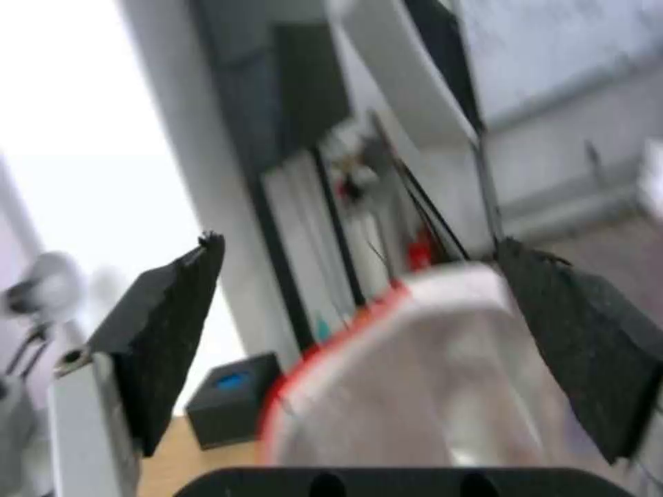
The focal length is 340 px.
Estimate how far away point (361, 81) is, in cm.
282.5
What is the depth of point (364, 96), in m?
2.853
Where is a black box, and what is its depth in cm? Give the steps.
Pixel: (224, 409)
Opposite edges: (187, 416), (266, 394)
Size in the image = sqrt((266 - 187)^2 + (416 - 394)^2) = 82 px
Actual size ≈ 19.2 cm
Distance = focal length * actual size / size in the image = 340 * 19.2 / 82 = 79.6 cm
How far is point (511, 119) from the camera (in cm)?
262.4
